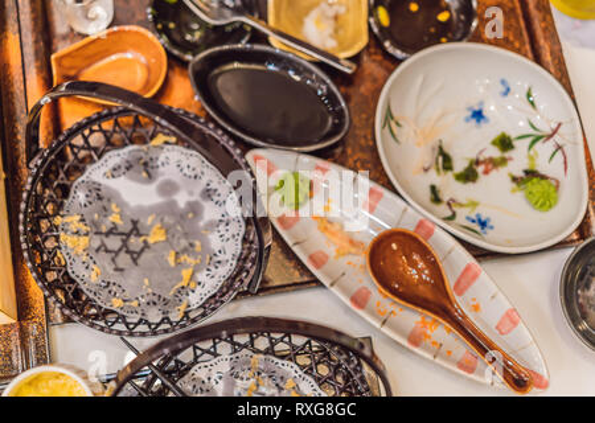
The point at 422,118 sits 628 millimetres from the camera.
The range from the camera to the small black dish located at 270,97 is 616 millimetres.
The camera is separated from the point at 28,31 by 618 millimetres.
